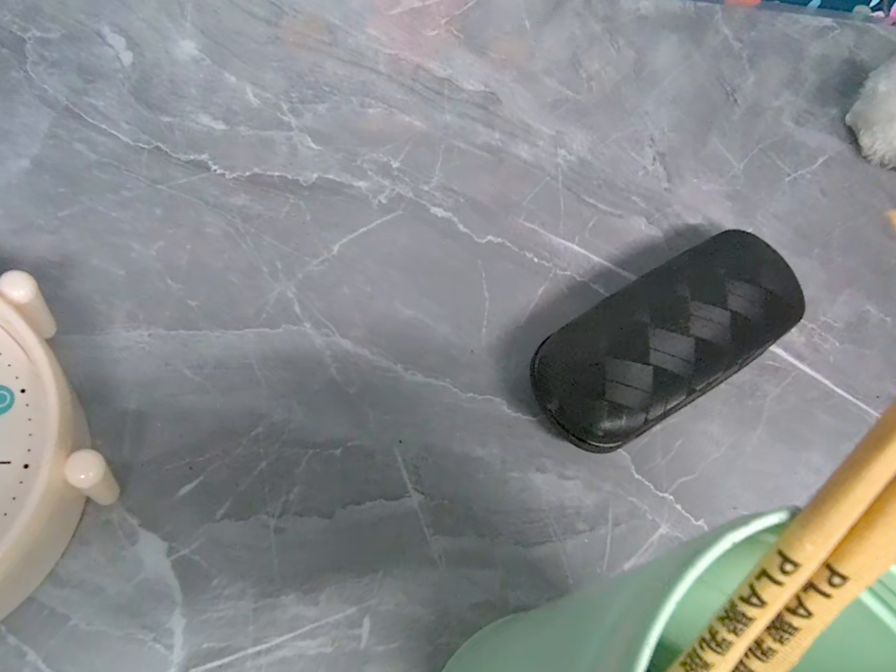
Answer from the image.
What's the black case located at x=674, y=334's width? approx. 5.7 centimetres
